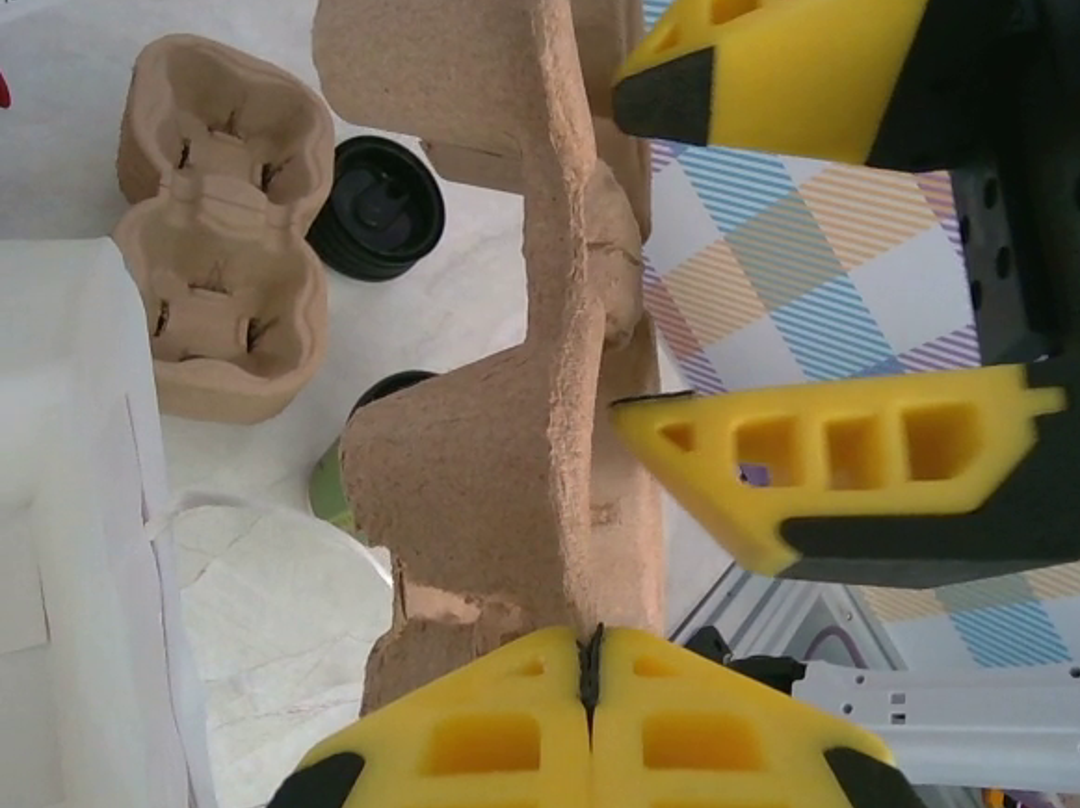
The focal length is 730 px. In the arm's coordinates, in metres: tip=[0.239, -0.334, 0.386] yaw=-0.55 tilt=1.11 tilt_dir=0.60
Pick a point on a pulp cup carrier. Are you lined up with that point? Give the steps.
Pulp cup carrier: pixel (502, 485)
Spot straight below the gripper: (103, 760)
Offset right in the picture ≈ -0.014 m (measured in the arm's xy plane; from this camera angle, the point appears right of the landing spot)
Offset up in the picture ≈ 0.022 m
Picture right, in the arm's axes = (cos(yaw), sin(yaw)) = (cos(-0.55), sin(-0.55)) = (0.853, -0.523)
Picture up, in the arm's axes = (-sin(yaw), cos(yaw)) = (0.523, 0.853)
Move = offset right × picture right + offset up × picture up = -0.014 × (0.853, -0.523) + 0.022 × (0.523, 0.853) = (0.000, 0.026) m
Target = tip + move = (0.239, -0.334) + (0.000, 0.026) = (0.239, -0.308) m
Length of the move = √(0.000² + 0.026²) = 0.026 m
Lined up (within 0.02 m)? 0.026 ≥ 0.02, so no
